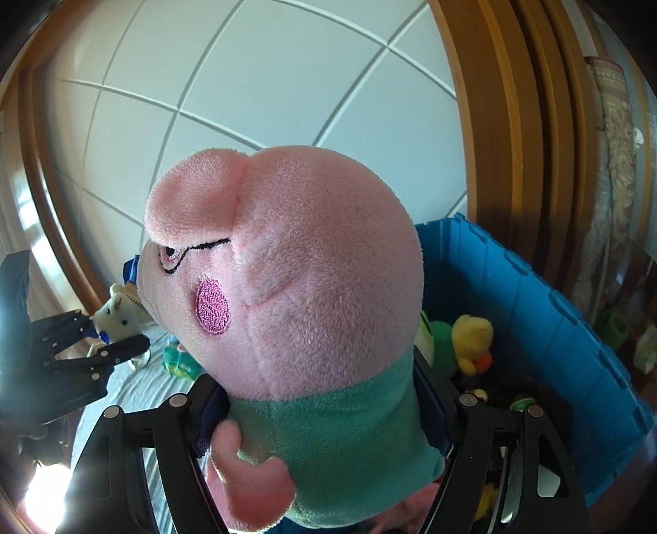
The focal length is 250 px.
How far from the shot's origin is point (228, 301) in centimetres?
6.7

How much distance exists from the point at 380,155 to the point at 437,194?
19.7 cm

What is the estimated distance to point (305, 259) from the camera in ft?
0.204

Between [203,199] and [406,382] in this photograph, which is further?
[406,382]

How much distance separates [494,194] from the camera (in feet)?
1.670

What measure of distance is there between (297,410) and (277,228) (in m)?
0.053

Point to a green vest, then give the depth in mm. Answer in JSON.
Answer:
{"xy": [342, 445], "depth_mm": 72}

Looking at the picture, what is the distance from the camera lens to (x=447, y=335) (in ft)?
1.409

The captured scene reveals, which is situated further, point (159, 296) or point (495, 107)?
point (495, 107)

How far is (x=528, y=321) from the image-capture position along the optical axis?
296 millimetres

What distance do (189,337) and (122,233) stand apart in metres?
1.021

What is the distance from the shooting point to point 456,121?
513 mm

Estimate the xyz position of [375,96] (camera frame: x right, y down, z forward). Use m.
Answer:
(0.129, -0.462, 0.504)

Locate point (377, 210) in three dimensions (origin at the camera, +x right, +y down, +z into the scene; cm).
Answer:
(1.5, -2.0, 6.8)

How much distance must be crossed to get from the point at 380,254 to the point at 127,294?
230mm

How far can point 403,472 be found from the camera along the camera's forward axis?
7.7 centimetres

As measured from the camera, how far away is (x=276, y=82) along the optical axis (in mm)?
494
